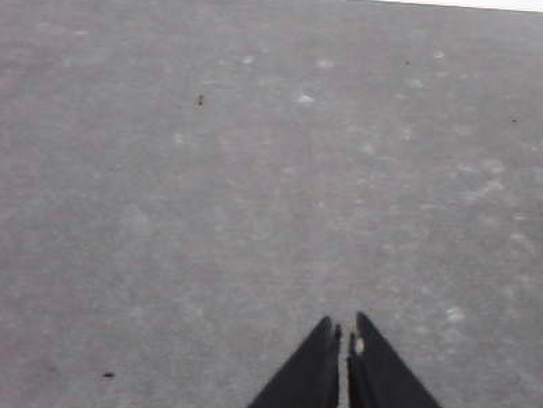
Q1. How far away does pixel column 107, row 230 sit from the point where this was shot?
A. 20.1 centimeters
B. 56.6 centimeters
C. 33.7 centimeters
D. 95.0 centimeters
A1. C

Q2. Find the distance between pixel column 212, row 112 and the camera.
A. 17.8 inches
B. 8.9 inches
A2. A

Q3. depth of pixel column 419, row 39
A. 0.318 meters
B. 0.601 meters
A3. B

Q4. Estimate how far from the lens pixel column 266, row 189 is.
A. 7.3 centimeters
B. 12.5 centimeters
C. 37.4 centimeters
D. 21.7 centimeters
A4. C

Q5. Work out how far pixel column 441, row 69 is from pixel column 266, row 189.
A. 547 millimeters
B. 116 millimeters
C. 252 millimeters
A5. C

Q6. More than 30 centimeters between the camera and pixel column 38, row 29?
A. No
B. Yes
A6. B

